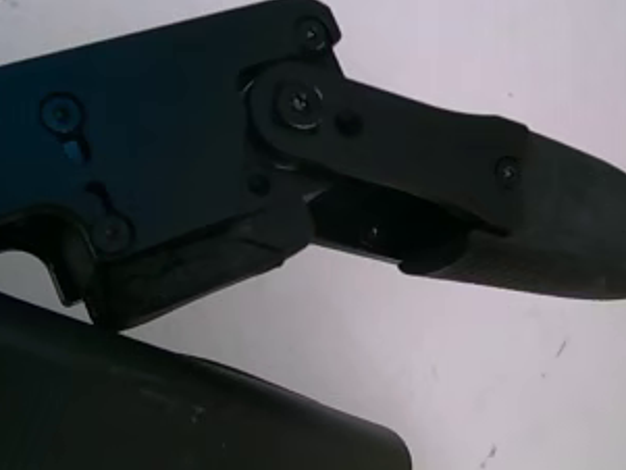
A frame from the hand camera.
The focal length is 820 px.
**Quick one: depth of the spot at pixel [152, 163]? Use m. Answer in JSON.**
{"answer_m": 0.075}

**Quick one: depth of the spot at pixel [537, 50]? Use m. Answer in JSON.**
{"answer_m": 0.289}

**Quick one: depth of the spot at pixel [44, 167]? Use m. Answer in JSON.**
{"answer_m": 0.071}

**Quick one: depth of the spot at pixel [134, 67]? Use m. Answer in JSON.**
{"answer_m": 0.076}

